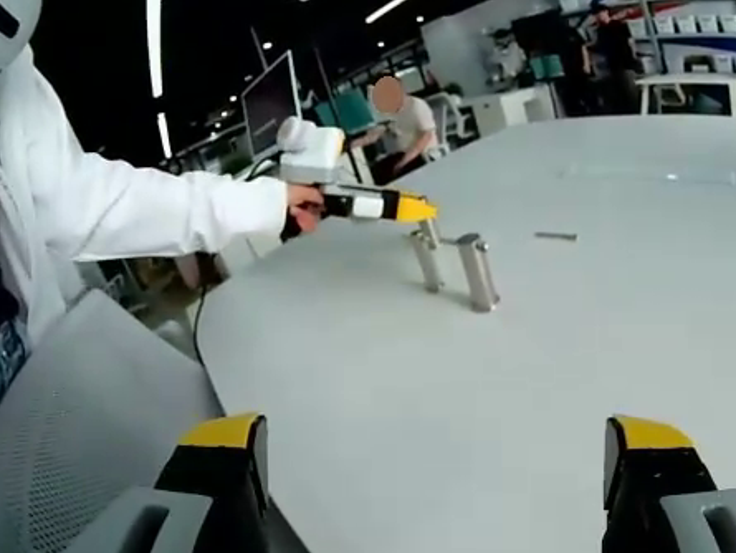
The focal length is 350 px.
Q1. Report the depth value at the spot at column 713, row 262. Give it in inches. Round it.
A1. It's about 7 in away.

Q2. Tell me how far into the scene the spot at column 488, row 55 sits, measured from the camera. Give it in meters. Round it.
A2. 4.39 m.

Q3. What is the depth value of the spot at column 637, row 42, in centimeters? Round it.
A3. The spot at column 637, row 42 sits about 283 cm away.

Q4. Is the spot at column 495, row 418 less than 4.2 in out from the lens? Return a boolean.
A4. False

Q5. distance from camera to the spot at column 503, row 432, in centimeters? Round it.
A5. About 18 cm.

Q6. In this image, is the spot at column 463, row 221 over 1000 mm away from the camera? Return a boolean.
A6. False

